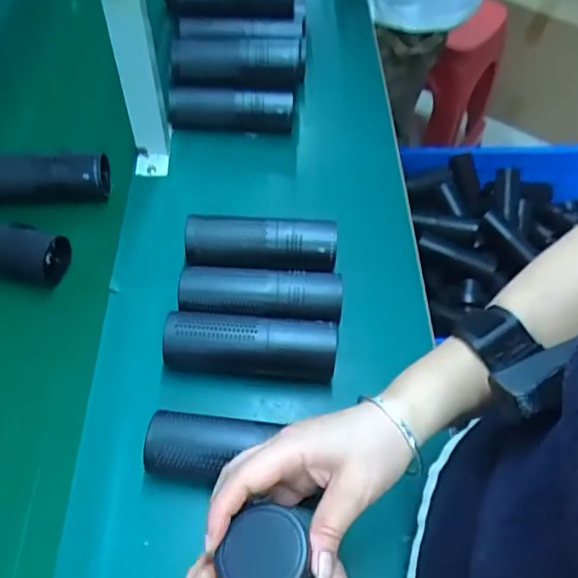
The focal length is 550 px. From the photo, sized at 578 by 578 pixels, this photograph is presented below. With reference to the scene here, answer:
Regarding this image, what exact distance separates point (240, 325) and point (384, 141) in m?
0.381

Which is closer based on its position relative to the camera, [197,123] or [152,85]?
[152,85]

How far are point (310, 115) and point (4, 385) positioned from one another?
534 millimetres

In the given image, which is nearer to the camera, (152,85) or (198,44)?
(152,85)

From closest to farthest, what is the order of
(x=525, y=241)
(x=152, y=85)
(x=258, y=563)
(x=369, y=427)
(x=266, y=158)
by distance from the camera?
(x=258, y=563)
(x=369, y=427)
(x=152, y=85)
(x=266, y=158)
(x=525, y=241)

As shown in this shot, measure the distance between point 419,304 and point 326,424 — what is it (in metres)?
0.486

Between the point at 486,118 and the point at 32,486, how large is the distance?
1.862 m

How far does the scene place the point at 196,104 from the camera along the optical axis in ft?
2.444

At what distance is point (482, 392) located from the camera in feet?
1.125

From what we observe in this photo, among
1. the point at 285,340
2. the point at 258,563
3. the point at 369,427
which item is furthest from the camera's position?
the point at 285,340

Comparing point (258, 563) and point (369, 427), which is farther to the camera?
point (369, 427)

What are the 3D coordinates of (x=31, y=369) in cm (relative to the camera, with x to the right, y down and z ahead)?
(-30.0, 9.3, 64.4)

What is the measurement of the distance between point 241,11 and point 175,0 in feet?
0.337

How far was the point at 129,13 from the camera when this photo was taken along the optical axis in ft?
1.865

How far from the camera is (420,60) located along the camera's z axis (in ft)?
3.689

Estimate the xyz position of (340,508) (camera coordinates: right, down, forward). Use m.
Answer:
(0.030, 0.127, 0.320)

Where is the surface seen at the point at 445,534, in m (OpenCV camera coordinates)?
(0.104, 0.164, 0.369)

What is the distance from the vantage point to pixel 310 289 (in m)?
0.555

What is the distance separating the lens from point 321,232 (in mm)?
601

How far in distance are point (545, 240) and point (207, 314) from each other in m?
1.013

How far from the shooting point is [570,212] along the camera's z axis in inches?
54.28

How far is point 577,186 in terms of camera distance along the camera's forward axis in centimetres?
151.3

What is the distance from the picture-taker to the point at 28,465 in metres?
0.663
